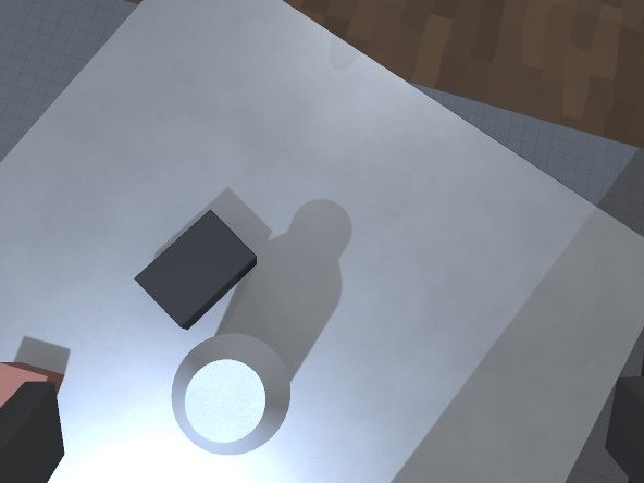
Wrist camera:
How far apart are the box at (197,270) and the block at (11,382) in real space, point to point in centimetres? 11.9 cm
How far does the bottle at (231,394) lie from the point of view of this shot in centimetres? 20.9 cm
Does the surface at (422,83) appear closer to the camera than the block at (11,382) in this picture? no
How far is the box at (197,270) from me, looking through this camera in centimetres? 32.7 cm
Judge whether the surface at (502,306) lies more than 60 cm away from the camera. no
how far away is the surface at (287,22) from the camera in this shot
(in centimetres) 40.3 cm
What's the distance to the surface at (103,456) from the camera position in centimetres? 33.2 cm
